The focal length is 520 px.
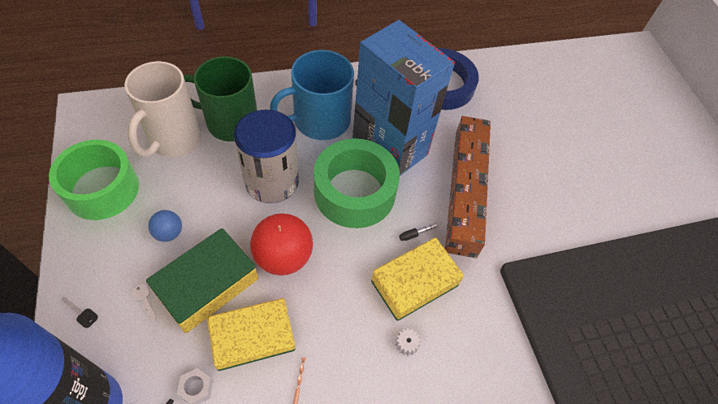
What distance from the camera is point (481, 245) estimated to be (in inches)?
25.38

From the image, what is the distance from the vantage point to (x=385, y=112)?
65.8cm

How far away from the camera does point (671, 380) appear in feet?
1.951

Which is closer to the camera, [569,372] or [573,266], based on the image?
[569,372]

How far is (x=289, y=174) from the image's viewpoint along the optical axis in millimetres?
660

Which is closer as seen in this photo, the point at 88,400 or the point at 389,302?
the point at 88,400

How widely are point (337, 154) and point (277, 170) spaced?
0.092 m

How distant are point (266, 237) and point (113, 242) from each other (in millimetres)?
211

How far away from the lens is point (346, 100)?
71.2cm

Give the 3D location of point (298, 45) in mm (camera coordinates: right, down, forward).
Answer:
(-203, -526, 1745)

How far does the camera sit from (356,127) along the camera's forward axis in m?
0.738

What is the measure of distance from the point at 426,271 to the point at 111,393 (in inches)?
14.29

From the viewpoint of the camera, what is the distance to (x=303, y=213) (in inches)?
27.33

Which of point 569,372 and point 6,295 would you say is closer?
point 569,372

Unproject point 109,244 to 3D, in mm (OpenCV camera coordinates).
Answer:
(-313, 53, 653)

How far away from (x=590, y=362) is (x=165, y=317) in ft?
1.626

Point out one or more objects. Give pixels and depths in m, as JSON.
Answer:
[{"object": "gear", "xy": [408, 342], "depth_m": 0.594}, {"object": "mug", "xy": [162, 116], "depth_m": 0.657}, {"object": "sponge", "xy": [250, 334], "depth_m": 0.580}]

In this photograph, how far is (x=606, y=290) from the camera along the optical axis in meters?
0.649
